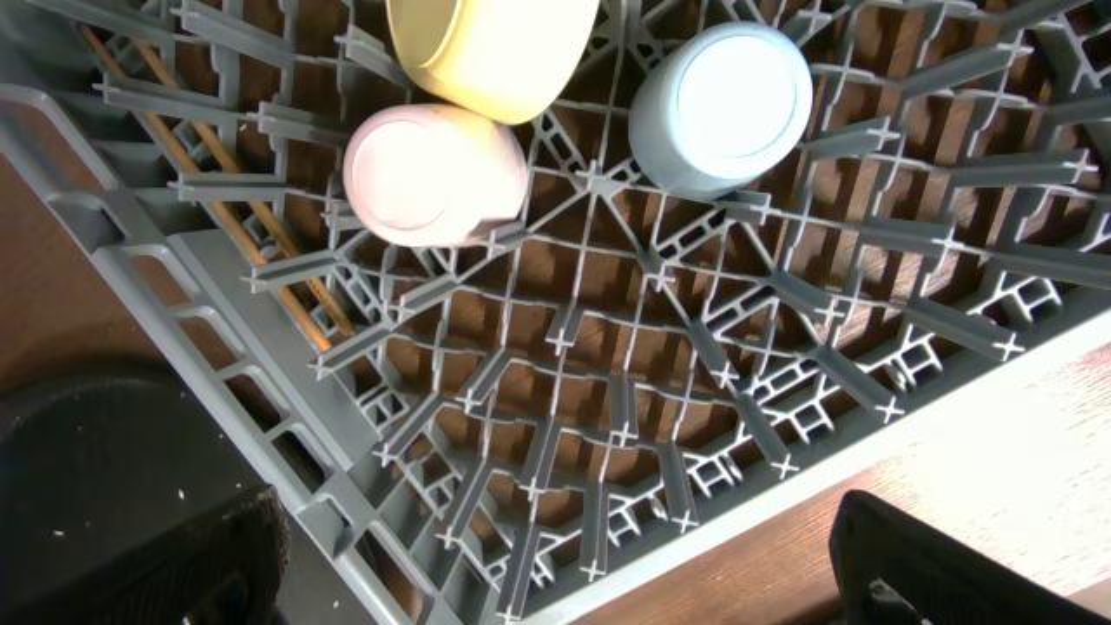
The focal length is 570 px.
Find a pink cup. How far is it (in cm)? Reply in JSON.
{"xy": [434, 169], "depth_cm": 23.1}
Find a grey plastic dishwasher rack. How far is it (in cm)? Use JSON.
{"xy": [695, 433], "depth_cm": 35.3}
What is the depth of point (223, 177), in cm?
28.9
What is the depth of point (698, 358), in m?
0.341
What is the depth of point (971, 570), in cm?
6.6
